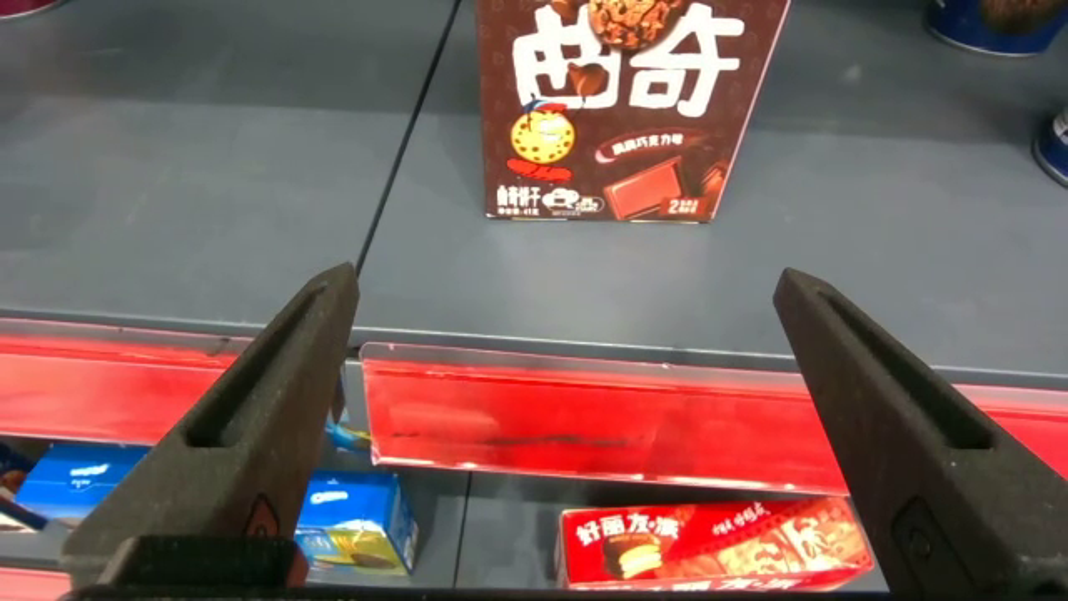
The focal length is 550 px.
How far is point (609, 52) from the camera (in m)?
0.16
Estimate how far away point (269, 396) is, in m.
0.08
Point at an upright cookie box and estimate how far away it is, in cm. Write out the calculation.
Position in the image: (611, 109)
Endpoints: (481, 111), (751, 111)
Size in pixels = 751 - 481 = 270 px
True size ≈ 8.8 cm
Depth = focal length * true size / size in pixels = 550 * 8.8 / 270 = 17.9 cm
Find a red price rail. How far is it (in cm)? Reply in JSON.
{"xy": [666, 416], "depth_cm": 17.6}
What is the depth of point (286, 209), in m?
0.22
